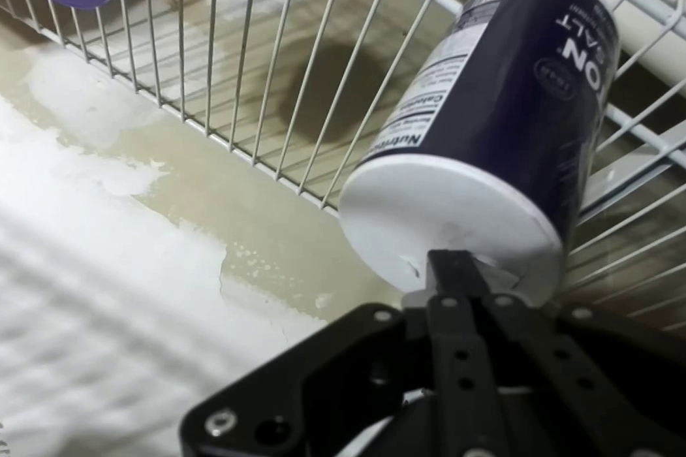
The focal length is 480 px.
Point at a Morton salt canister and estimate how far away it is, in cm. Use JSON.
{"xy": [467, 178], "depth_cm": 14.3}
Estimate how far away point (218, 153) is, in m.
0.47
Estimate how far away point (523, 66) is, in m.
0.17
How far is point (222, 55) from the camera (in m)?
0.37
